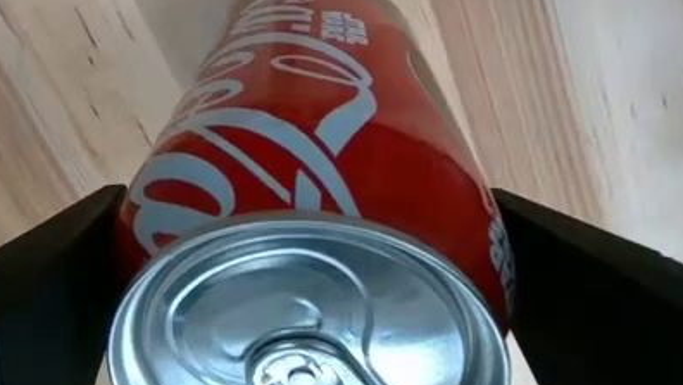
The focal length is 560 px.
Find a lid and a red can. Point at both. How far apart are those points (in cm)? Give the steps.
Lid: pixel (297, 320), depth: about 7.2 cm
Red can: pixel (313, 128), depth: about 7.8 cm
Difference across the image: about 2.5 cm
Depth difference = 7.8 - 7.2 = 0.6 cm
Total distance = sqrt(difference across the image^2 + depth difference^2) = sqrt(2.5^2 + 0.6^2) = 2.6 cm
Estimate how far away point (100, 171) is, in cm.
21.1
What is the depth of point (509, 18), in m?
0.172
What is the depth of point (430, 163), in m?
0.077
